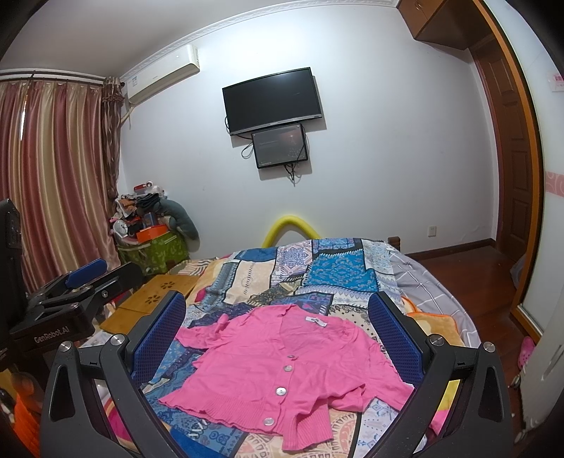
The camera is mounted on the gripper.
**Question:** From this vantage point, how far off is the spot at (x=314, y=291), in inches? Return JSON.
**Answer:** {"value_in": 25.2}

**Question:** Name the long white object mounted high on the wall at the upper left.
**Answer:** An air conditioner

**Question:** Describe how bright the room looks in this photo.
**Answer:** Brightly and evenly lit

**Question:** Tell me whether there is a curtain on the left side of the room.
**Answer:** Yes, a striped curtain hangs on the left side.

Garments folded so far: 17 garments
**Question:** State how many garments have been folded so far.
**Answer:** So far, 17 garments have been folded.

